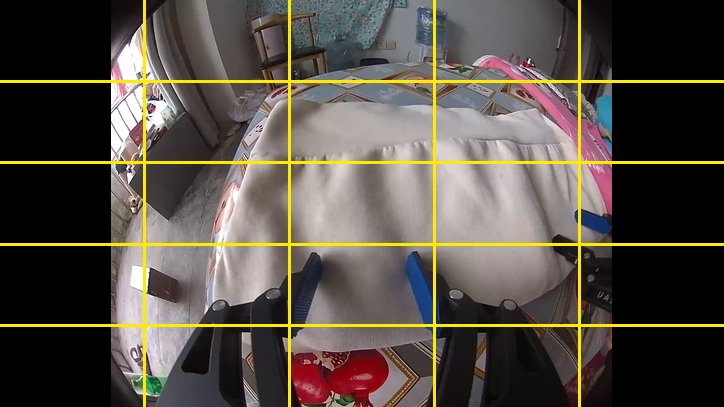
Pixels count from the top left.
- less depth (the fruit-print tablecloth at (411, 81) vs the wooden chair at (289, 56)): fruit-print tablecloth
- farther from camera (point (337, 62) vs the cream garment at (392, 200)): point (337, 62)
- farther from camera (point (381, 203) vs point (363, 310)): point (381, 203)
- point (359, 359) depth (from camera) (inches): 4.0
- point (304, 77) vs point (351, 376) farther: point (304, 77)
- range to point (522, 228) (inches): 4.2
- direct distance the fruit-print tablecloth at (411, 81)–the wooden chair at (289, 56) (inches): 39.6
